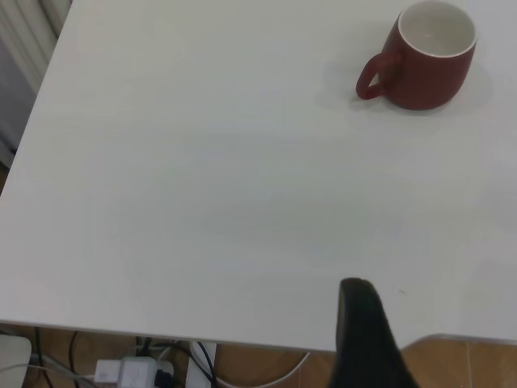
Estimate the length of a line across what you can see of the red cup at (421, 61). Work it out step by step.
Physical size ≈ 9.7 cm
Edge pixels: (387, 38), (460, 87)
Size in pixels = √((460 - 387)² + (87 - 38)²) = 88 px
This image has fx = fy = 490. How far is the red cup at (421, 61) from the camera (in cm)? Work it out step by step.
Depth = focal length × physical size / size in pixels = 490 × 9.7 / 88 = 54.0 cm
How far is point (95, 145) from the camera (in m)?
0.547
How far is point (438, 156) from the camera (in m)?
0.535
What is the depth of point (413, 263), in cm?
48.1
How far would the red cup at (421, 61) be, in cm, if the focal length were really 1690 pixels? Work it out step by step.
Depth = focal length × physical size / size in pixels = 1690 × 9.7 / 88 = 186.3 cm
